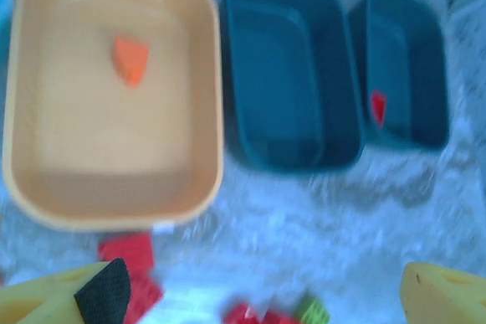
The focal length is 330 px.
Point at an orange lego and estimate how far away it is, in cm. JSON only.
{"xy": [131, 54], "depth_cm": 30.8}
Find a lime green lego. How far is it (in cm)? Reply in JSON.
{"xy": [312, 313], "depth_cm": 37.0}
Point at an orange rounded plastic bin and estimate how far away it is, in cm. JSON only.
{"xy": [104, 154], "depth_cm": 31.1}
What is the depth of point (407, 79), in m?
0.542
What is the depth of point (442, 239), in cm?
52.5
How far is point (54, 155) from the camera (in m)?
0.291
